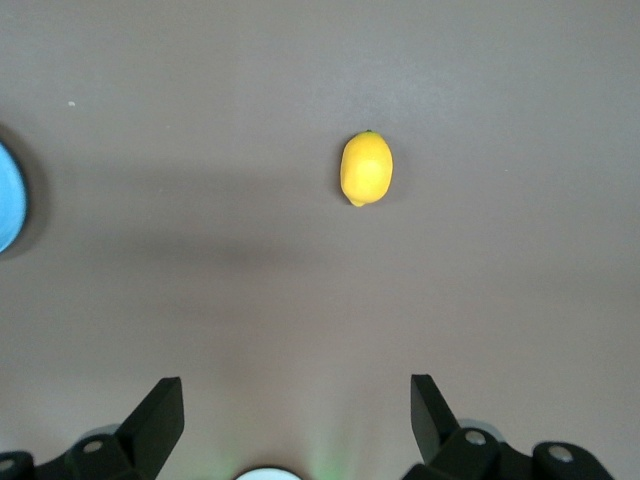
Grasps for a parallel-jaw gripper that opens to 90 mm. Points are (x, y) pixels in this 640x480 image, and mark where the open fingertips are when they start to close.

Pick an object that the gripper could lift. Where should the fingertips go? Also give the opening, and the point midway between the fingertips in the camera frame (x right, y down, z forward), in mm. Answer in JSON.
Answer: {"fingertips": [[332, 164], [396, 174]], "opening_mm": 81, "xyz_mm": [52, -89, 477]}

